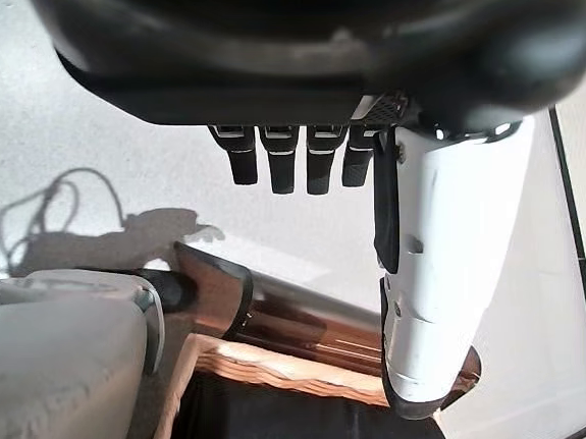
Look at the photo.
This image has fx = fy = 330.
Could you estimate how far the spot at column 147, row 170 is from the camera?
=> 53.9 centimeters
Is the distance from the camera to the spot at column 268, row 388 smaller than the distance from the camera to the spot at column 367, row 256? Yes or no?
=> yes
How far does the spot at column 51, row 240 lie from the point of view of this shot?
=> 46.0 centimeters
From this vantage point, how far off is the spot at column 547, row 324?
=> 120.1 centimeters
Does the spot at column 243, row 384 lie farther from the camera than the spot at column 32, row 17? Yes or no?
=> no
